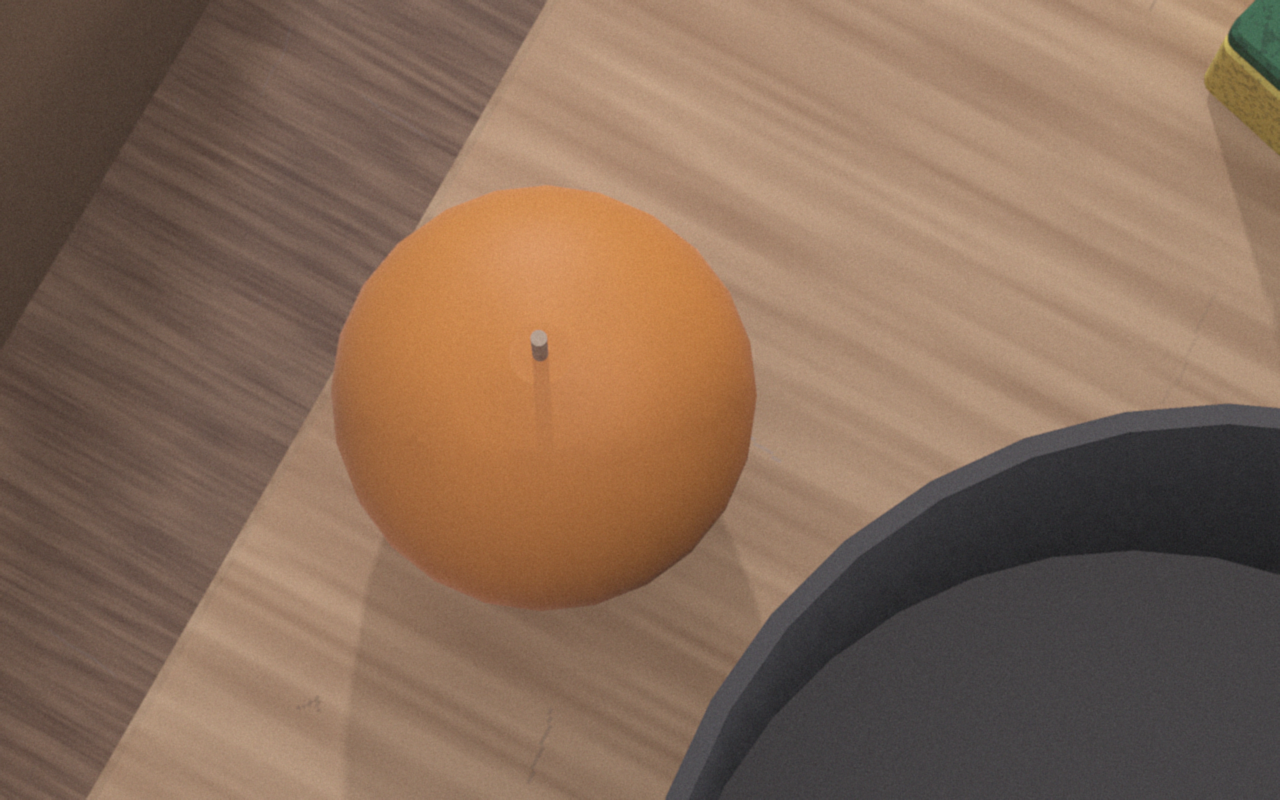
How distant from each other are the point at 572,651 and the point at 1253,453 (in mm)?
129

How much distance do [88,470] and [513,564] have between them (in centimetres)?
94.4

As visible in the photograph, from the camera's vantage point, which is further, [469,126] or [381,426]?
[469,126]

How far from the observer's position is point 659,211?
23.05 inches

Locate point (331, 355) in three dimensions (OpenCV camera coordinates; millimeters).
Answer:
(-132, -19, 1455)

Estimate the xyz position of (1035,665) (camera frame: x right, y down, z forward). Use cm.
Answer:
(6.6, 4.4, 56.5)

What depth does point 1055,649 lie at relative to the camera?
566mm

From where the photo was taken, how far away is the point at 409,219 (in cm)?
146.8

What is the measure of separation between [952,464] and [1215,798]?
7.1 cm

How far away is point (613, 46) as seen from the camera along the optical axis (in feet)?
1.94

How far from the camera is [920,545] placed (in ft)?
1.67

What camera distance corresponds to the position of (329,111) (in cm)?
147.9

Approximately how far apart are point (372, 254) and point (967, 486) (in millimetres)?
1002

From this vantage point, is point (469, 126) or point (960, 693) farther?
point (469, 126)

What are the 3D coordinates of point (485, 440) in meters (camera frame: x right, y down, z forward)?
(-0.023, 0.006, 0.515)

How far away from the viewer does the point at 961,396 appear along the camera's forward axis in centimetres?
57.9

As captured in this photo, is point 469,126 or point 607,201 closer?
point 607,201

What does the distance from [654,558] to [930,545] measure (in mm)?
46

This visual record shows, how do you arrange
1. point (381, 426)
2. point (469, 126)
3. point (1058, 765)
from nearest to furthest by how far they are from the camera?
point (381, 426) < point (1058, 765) < point (469, 126)

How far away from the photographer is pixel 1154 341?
0.58m

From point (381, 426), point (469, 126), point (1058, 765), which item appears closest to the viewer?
point (381, 426)

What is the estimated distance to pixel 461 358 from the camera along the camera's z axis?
517 mm

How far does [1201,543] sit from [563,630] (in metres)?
0.11
